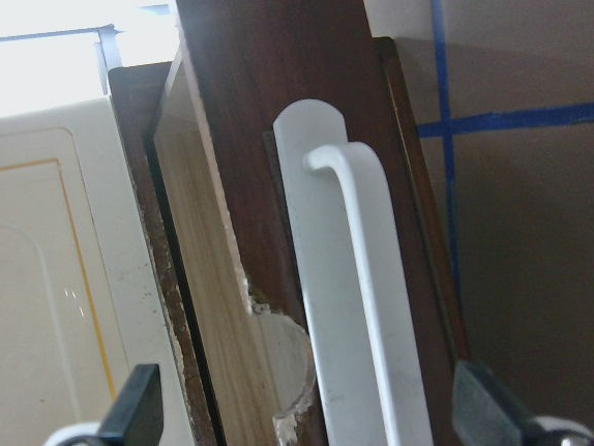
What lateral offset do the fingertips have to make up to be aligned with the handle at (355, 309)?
1.5cm right
